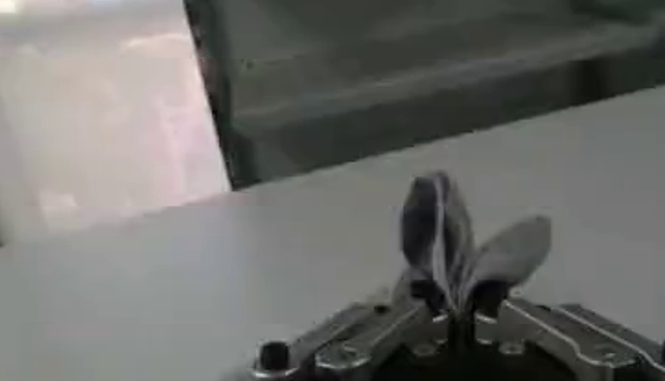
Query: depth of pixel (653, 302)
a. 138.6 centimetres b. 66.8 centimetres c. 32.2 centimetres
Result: c
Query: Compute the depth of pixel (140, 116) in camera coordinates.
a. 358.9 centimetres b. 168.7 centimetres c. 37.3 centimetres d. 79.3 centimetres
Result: b
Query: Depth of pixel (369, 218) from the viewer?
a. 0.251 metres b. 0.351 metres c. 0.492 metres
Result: c
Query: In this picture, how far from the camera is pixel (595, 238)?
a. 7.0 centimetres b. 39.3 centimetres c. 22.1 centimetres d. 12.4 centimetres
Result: b
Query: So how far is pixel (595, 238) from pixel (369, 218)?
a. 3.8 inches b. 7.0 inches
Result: b
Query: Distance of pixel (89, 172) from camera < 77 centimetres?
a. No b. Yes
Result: a
